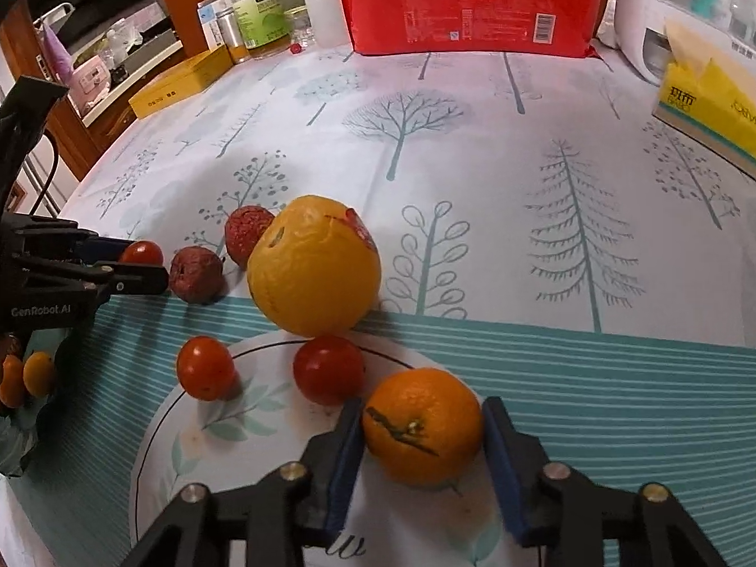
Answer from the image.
i wonder if the small orange is wider than 9 cm
[A] Yes
[B] No
Answer: B
Given the large yellow-orange citrus fruit and the flat yellow box, return the one closer to the camera.
[A] the flat yellow box
[B] the large yellow-orange citrus fruit
Answer: B
How far do you reckon the large yellow-orange citrus fruit at (315, 265) is from the small orange at (423, 425)?
[A] 12.3 cm
[B] 6.2 cm
Answer: B
